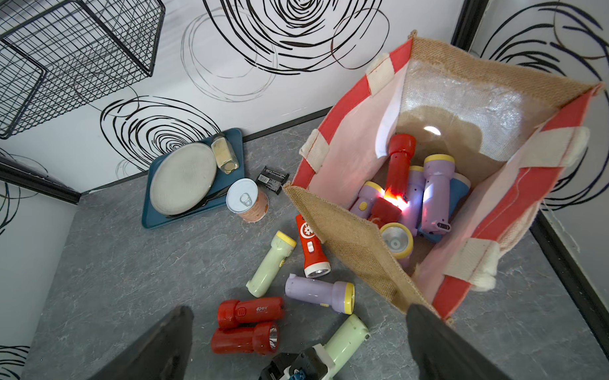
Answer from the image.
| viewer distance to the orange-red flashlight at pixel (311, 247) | 41.2 cm |
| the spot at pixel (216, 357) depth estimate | 41.6 cm |
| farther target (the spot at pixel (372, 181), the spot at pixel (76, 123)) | the spot at pixel (76, 123) |
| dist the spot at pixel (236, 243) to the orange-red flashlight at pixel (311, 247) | 18.8 cm |
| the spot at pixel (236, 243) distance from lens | 49.9 cm |
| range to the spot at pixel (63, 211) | 70.2 cm |
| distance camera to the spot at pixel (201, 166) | 59.7 cm |
